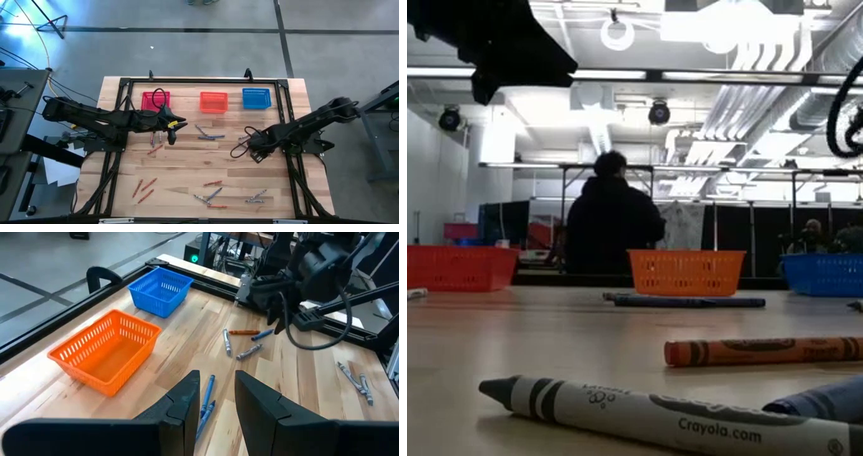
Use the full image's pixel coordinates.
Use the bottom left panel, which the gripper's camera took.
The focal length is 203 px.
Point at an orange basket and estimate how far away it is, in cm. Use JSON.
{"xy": [106, 350], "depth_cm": 39.2}
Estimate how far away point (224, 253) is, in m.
2.590
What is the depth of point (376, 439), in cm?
3.5
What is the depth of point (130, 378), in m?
0.358
